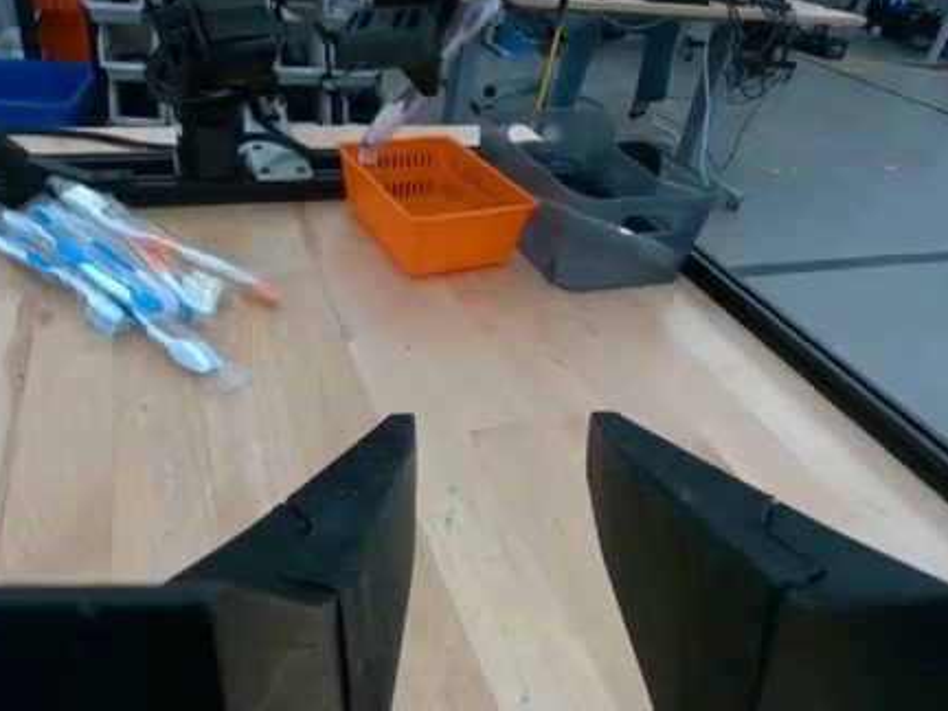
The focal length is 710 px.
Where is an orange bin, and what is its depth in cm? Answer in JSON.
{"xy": [468, 218], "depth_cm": 51.8}
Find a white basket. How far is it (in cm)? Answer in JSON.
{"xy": [113, 12], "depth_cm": 202.5}
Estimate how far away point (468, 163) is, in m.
0.62
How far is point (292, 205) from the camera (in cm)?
61.8
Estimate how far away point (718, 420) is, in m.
0.44
